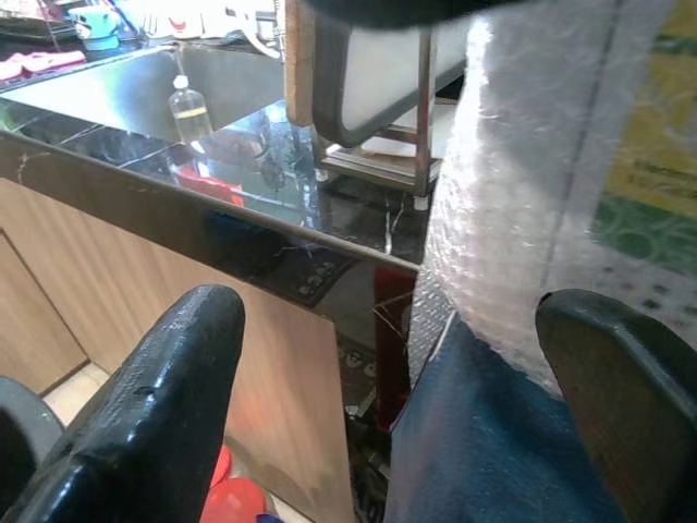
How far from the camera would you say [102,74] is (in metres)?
0.972

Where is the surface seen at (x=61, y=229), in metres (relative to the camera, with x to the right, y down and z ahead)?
(-0.526, -0.057, 0.795)

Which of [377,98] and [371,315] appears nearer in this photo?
[377,98]

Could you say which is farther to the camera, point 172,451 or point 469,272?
point 469,272

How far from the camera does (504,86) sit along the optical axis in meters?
0.097

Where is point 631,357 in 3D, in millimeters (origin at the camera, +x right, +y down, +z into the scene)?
(44, 15, 70)

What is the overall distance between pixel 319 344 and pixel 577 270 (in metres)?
0.411

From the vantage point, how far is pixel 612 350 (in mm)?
74

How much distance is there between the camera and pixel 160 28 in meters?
1.192

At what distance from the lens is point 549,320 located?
0.316 ft

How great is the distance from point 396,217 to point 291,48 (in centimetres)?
15.6

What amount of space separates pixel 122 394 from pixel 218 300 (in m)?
0.031

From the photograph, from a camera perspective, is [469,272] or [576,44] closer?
[576,44]

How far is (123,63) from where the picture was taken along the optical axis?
1.005m

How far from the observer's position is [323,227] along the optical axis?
38.6 cm

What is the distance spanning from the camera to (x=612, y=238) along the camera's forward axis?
0.323 ft

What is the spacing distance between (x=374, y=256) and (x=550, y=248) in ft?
0.796
